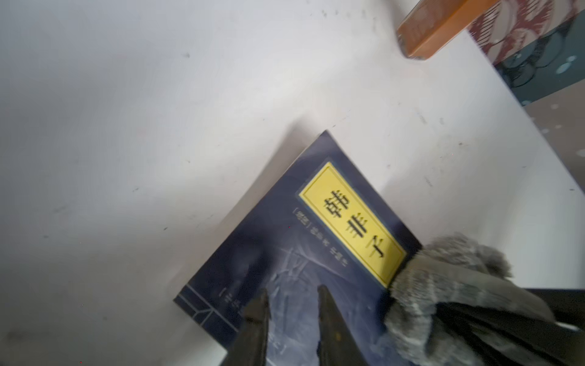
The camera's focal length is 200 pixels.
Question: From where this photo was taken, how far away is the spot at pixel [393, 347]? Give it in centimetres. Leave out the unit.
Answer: 14.1

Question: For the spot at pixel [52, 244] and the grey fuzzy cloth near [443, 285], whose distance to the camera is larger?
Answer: grey fuzzy cloth near [443, 285]

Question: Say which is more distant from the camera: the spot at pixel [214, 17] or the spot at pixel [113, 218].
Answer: spot at pixel [214, 17]

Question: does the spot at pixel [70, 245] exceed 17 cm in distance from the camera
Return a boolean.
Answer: false

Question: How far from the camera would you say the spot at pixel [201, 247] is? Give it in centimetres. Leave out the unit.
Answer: 12.2

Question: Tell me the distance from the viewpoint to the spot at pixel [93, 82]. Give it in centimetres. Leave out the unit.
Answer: 11.9

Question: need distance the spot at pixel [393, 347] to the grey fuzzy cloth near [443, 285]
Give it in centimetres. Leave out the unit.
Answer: 5.6

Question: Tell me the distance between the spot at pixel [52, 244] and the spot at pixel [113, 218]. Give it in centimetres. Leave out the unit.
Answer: 2.5

